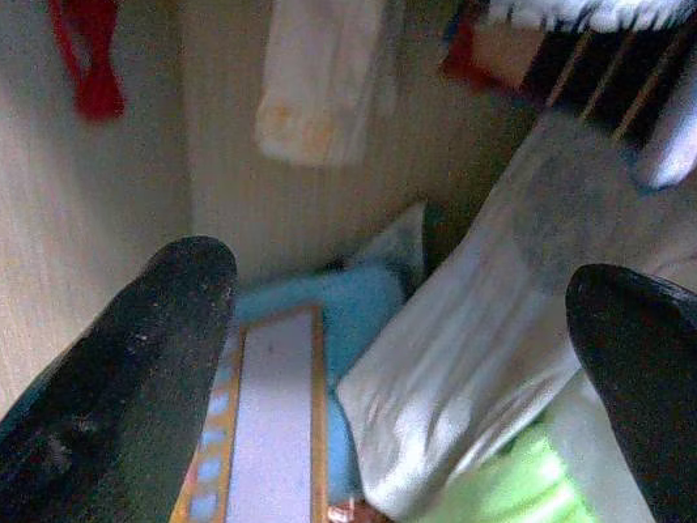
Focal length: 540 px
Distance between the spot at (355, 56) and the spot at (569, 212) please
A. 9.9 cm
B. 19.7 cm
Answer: B
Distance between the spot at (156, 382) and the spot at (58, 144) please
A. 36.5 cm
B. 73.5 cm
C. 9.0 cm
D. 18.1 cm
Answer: A
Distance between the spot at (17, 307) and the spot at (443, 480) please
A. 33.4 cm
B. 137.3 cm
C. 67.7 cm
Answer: A
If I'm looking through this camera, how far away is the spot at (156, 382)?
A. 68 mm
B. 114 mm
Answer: A
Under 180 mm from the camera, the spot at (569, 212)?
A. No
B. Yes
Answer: A
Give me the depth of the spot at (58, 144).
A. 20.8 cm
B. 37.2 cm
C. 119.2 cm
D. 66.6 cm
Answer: B
